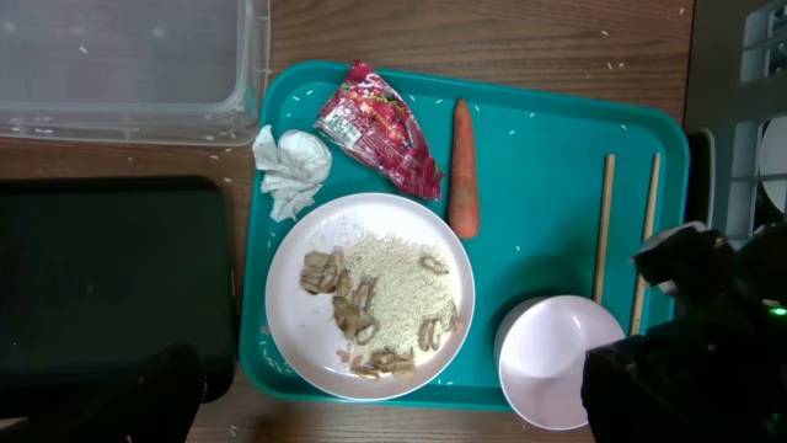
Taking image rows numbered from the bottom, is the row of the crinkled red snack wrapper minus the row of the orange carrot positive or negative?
positive

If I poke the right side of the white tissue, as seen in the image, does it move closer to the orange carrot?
no

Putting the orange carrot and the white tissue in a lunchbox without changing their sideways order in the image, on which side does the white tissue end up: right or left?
left

